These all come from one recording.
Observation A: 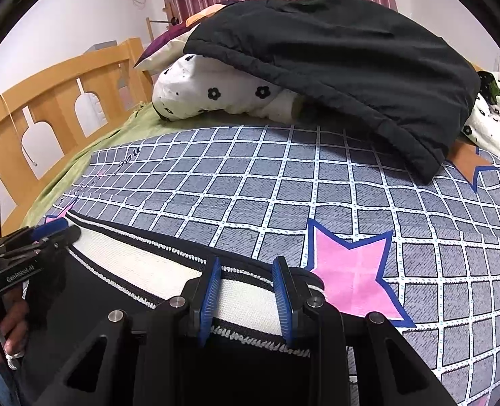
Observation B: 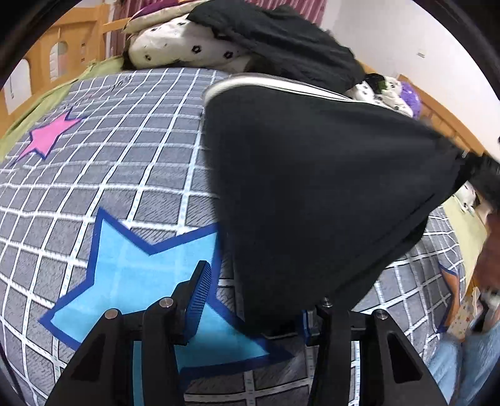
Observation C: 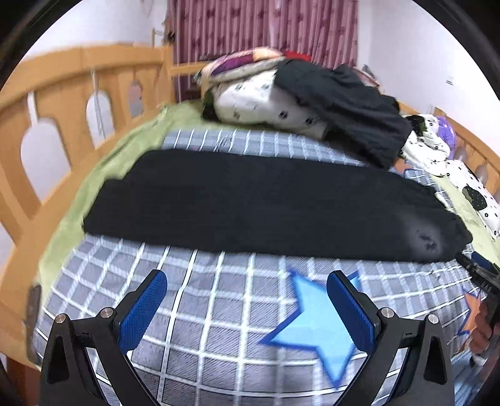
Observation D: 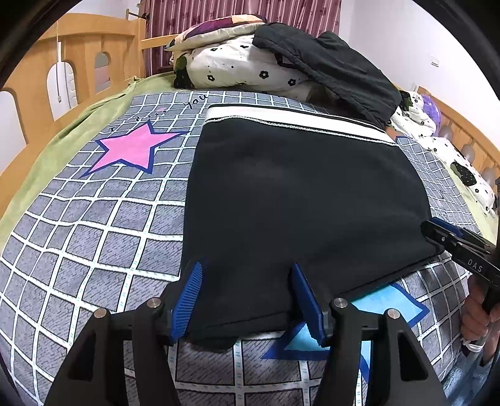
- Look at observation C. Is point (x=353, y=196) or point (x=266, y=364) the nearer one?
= point (x=266, y=364)
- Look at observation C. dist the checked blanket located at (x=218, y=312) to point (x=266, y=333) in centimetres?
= 6.1
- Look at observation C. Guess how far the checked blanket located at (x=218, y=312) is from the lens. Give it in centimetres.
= 20.6
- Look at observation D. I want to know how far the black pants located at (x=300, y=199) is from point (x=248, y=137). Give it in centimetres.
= 10.5
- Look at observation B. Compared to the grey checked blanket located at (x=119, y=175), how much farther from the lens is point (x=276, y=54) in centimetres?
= 18.2
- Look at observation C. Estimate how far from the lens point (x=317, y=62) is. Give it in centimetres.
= 170.3
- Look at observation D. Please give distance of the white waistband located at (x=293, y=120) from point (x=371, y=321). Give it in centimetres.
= 26.0
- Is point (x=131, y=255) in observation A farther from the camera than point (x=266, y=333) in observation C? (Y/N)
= N
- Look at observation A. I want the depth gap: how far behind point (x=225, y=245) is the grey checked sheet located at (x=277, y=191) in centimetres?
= 4.3
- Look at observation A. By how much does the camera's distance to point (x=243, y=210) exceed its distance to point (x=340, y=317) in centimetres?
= 15.2
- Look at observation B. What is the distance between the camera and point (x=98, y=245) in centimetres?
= 11.2
